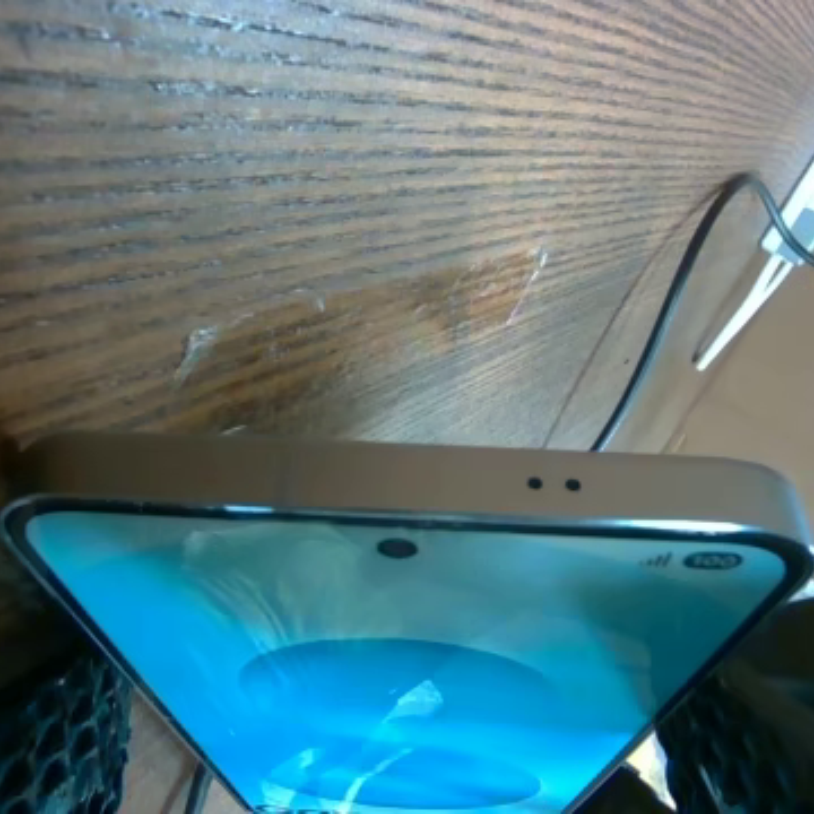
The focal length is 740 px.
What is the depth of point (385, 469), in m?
0.065
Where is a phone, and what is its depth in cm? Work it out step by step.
Position in the image: (410, 622)
Opposite edges: (75, 617), (733, 645)
Size in pixels = √((733 − 75)² + (645 − 617)²) = 659 px
Physical size ≈ 7.1 cm
Distance from the camera = focal length × physical size ÷ size in pixels = 740 × 7.1 ÷ 659 = 8.0 cm
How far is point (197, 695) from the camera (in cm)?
9.8
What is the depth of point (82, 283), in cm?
6.3
